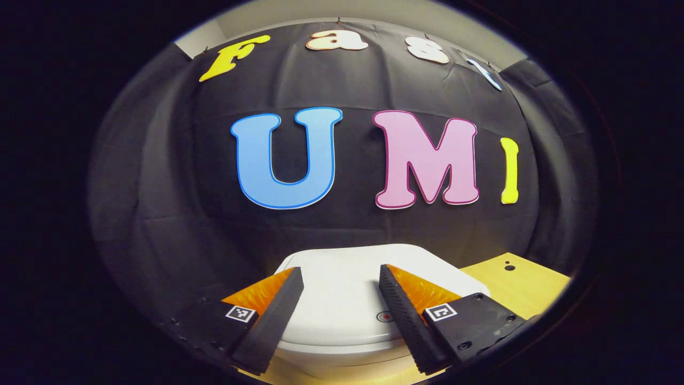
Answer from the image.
Could you estimate how far the surface at (411, 118) is from the camera, in centimetres? Digits only.
=> 41.7
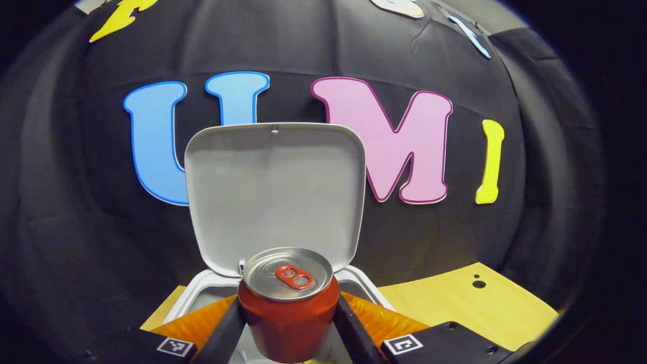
Could you estimate how far the surface at (302, 287) is from the camera, in centimetres? Digits only.
=> 9.6
